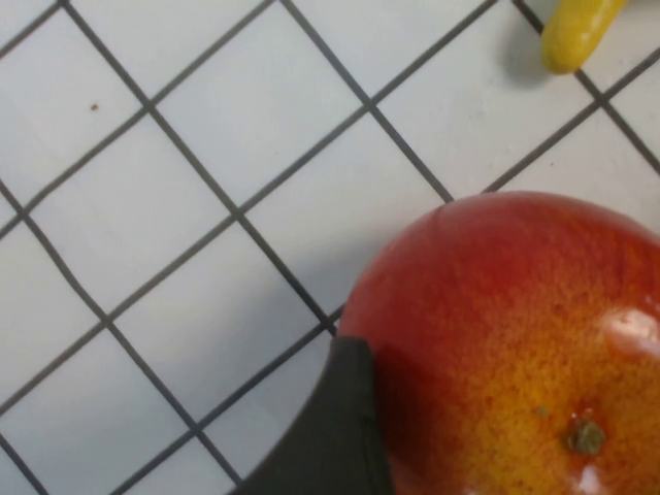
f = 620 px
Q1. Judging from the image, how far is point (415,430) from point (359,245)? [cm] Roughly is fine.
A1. Roughly 8cm.

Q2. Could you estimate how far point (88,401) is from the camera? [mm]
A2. Roughly 176mm.

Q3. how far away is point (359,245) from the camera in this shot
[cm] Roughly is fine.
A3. Roughly 17cm.

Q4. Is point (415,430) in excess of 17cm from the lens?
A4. No.

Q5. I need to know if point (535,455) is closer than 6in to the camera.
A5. Yes.

